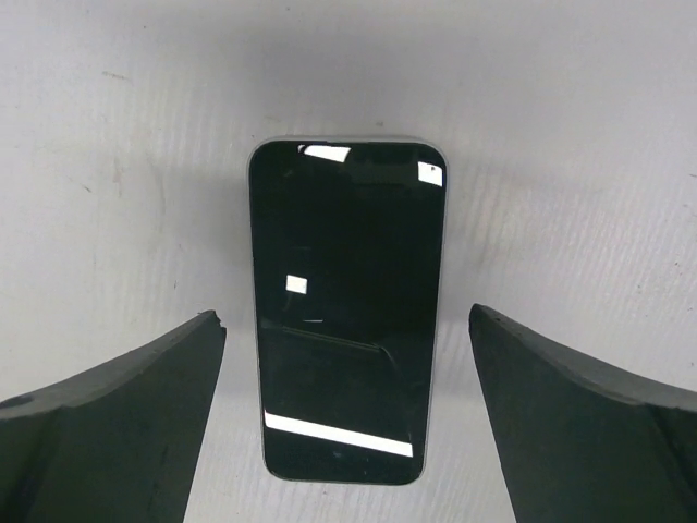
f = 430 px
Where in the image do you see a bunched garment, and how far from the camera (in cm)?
This image doesn't seem to have a bunched garment in it.

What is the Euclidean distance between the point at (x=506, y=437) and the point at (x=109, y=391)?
9.9 centimetres

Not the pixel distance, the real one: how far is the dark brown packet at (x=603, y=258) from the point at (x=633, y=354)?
This image doesn't seem to have a dark brown packet in it.

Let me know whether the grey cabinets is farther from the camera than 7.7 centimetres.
I don't see any grey cabinets in this image.

